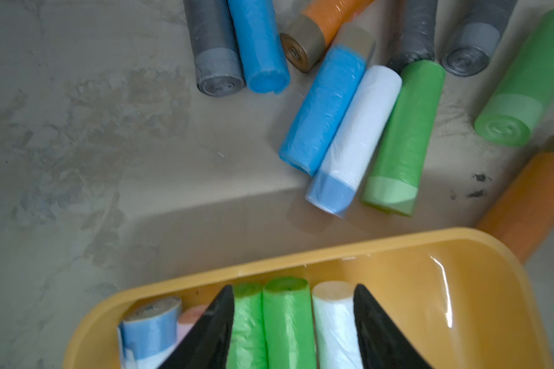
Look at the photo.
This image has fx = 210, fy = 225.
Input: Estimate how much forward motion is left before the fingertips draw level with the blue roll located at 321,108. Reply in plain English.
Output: 15.1 cm or so.
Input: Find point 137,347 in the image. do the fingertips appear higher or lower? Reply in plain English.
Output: In the image, the fingertips appear higher than point 137,347.
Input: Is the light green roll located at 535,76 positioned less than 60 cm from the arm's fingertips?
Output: Yep
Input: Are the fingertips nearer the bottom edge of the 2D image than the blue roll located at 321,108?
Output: Yep.
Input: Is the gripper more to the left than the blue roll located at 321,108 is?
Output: Yep
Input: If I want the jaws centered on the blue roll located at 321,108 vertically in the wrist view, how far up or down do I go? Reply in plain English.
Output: I'd say 4.6 cm up.
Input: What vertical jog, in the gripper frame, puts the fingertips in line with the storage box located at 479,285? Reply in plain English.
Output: Move 9.3 cm down.
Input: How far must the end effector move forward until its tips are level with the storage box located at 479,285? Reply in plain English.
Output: Around 7.2 cm forward.
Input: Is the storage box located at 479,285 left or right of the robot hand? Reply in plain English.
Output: Looks like right.
